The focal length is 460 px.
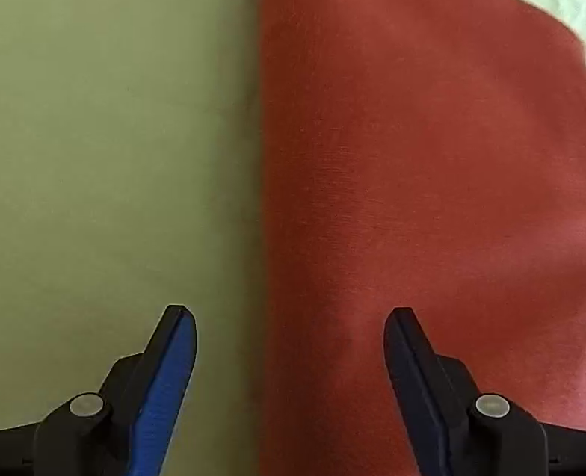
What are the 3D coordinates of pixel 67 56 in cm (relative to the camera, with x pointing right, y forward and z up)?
(-9.7, 17.0, 7.6)

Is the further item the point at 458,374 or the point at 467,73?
the point at 467,73

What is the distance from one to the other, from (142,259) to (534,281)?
16.1cm

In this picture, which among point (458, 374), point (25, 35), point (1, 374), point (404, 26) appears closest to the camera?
point (458, 374)

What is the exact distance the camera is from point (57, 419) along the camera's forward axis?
72mm

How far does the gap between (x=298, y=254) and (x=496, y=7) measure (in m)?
0.190

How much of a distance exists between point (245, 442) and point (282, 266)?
0.236 ft

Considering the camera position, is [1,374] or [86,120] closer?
[1,374]

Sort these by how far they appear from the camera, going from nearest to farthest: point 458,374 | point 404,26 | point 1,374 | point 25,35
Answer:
point 458,374 → point 1,374 → point 25,35 → point 404,26

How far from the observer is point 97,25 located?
0.580ft

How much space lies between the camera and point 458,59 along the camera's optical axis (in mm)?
199

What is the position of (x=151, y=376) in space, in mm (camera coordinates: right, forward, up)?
(-29, 88, -29)

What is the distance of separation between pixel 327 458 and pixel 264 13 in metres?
0.164

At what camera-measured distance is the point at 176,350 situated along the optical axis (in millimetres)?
103

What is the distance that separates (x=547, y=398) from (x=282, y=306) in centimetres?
12.9

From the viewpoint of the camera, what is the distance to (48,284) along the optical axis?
0.151m

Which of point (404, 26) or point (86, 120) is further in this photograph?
point (404, 26)

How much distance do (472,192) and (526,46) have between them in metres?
0.111

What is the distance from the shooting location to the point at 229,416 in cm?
16.3

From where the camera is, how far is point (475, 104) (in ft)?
0.631

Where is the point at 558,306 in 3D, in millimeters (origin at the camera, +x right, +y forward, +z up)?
(120, 183, -33)

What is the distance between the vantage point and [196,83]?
187 millimetres

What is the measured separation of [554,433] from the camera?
0.244 feet
